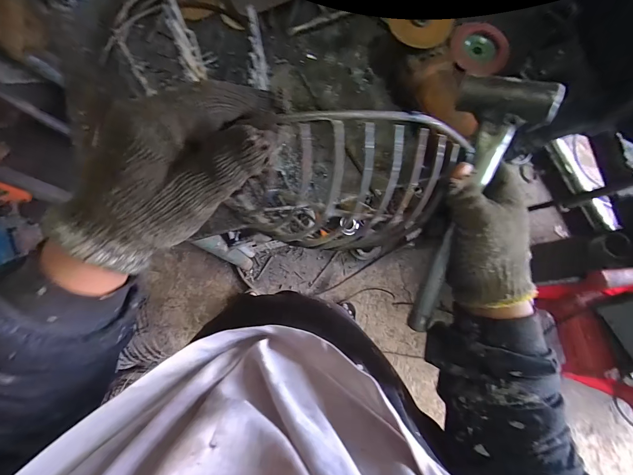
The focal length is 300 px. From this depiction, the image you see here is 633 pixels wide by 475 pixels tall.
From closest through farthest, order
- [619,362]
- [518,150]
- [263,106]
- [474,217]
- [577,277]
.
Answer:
[263,106]
[474,217]
[518,150]
[619,362]
[577,277]

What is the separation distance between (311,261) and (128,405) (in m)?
1.116

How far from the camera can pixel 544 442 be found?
24.8 cm

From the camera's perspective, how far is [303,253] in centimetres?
131.1

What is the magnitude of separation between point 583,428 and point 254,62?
1.772m

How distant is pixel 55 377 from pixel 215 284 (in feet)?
3.596

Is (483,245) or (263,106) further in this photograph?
(483,245)

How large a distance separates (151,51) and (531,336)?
613mm

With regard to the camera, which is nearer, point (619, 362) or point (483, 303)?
point (483, 303)

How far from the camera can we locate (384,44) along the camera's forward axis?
0.485m

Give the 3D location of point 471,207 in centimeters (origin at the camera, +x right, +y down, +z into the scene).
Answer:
(12.6, -2.4, 24.3)

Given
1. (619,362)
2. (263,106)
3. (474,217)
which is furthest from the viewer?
(619,362)

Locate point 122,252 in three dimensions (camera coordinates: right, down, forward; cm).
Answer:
(-12.1, 0.9, 18.7)

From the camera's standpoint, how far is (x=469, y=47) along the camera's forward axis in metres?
0.485

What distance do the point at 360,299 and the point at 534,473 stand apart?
105.5 cm

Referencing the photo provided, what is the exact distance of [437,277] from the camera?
0.302 metres

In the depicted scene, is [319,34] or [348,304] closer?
[319,34]

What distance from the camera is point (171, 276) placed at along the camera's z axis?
1265 mm

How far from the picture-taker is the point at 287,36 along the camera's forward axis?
479mm

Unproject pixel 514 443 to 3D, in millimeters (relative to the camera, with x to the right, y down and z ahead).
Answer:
(166, 173, 253)

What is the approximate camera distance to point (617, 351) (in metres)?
1.016

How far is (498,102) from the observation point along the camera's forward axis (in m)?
0.242

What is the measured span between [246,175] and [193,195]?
1.33 inches
